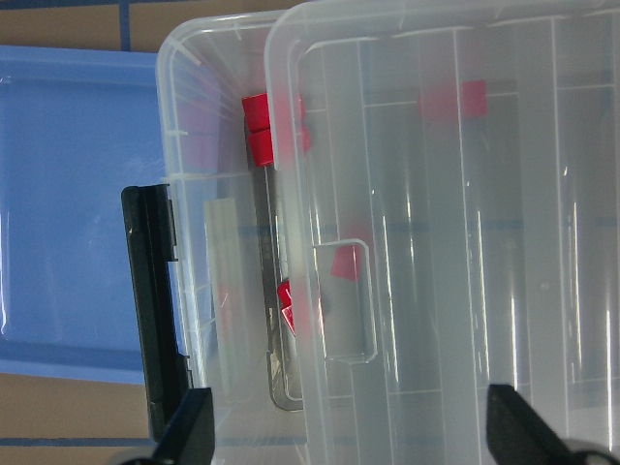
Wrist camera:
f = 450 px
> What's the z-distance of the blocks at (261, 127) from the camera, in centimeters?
The depth is 43.4 cm.
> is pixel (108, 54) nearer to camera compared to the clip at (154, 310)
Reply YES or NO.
NO
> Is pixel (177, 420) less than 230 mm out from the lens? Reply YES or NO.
YES
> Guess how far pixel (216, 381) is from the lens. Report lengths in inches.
Somewhere near 13.2 in.
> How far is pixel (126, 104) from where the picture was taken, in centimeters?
It's roughly 47.4 cm from the lens.
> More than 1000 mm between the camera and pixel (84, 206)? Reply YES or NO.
NO
